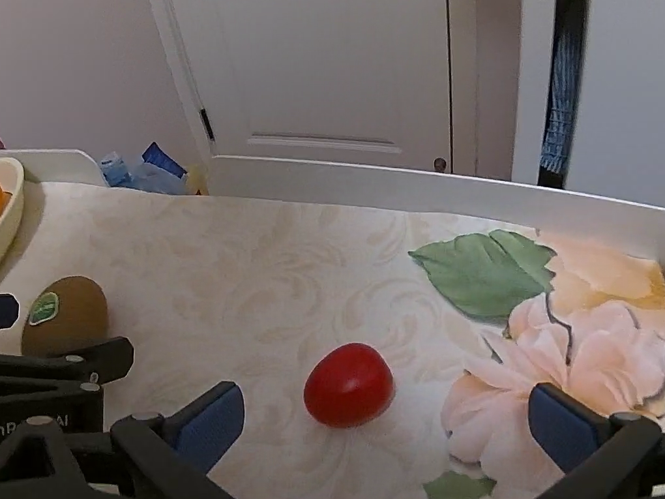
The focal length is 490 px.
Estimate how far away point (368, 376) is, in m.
0.18
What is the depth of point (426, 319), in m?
0.22
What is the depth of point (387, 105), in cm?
119.7
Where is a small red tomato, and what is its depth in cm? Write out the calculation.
Position in the image: (349, 385)
Edge pixels: (306, 408), (388, 367)
Size in pixels = √((388 - 306)² + (408 - 367)²) = 92 px
True size ≈ 3.6 cm
Depth = focal length × true size / size in pixels = 490 × 3.6 / 92 = 19.2 cm
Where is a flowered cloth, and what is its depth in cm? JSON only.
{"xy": [585, 316], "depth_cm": 20.8}
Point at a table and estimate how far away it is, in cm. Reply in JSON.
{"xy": [213, 286], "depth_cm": 24.9}
